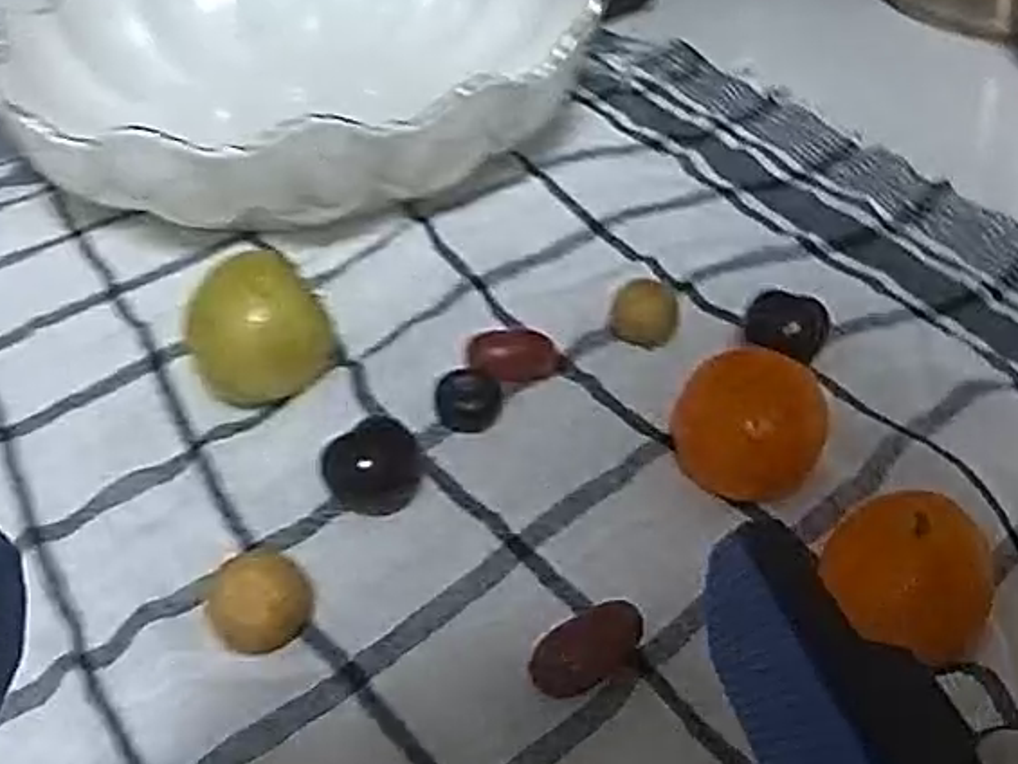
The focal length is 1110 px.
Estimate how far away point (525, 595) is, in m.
0.283
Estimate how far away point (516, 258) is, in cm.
41.8
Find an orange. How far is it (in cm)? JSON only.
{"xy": [912, 575], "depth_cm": 23.0}
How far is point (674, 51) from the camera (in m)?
0.552
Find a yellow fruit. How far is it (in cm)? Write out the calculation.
Pixel: (262, 339)
Edges: (213, 268), (296, 393)
Span in pixels = √((296 - 213)² + (393 - 268)²) = 150 px
Physical span ≈ 4.7 cm
Depth = focal length · physical span / span in pixels = 1110 · 4.7 / 150 = 34.8 cm
